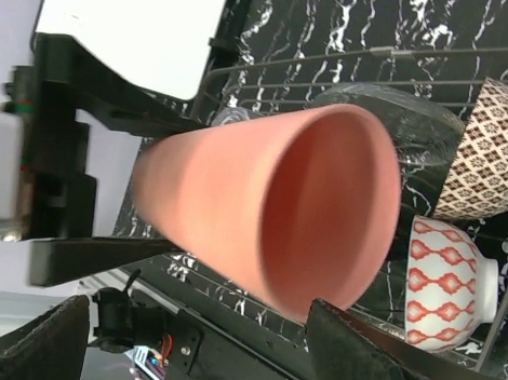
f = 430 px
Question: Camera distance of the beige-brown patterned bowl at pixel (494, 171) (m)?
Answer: 0.292 m

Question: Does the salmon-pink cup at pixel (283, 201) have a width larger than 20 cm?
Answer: no

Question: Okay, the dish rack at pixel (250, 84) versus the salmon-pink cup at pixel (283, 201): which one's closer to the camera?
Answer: the salmon-pink cup

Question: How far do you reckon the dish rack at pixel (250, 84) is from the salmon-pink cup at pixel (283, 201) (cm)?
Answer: 49.4 cm

